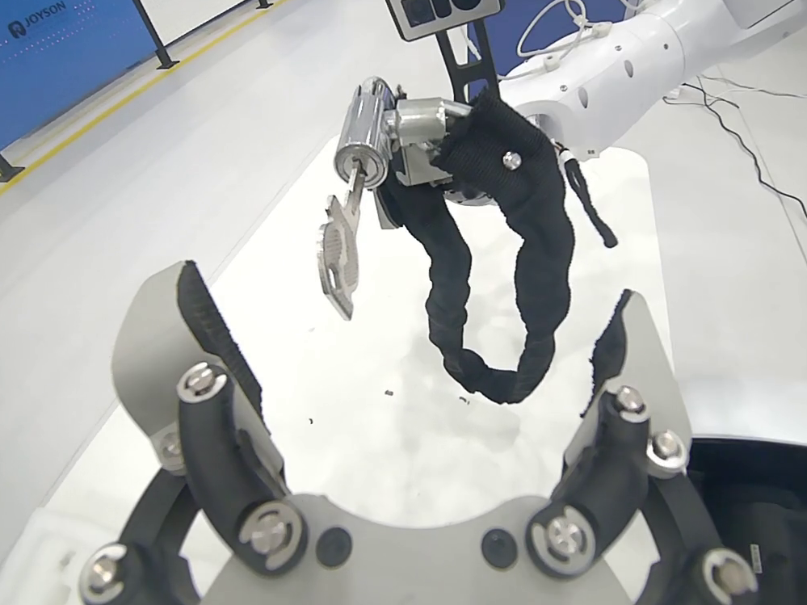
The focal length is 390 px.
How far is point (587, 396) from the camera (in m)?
0.392
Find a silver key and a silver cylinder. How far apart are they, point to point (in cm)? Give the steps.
Silver key: at (338, 237), depth ≈ 10.7 cm
Silver cylinder: at (363, 145), depth ≈ 12.5 cm
Difference across the image ≈ 3.2 cm
Depth difference = 12.5 - 10.7 = 1.8 cm
Total distance = √(difference across the image² + depth difference²) = √(3.2² + 1.8²) = 3.7 cm
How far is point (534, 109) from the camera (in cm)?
33.4
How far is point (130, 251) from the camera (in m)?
1.581
